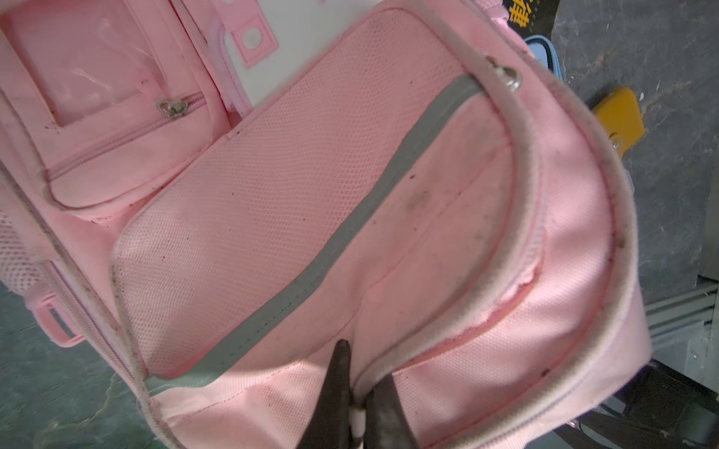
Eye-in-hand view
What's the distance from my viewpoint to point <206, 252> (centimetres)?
Around 14.1 cm.
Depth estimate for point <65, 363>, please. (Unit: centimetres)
It's roughly 24.5 cm from the lens.
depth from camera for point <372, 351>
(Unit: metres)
I'd estimate 0.074 m.
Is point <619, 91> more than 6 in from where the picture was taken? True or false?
true
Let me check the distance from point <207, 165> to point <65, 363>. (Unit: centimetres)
roughly 27.6 cm
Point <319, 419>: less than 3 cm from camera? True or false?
false
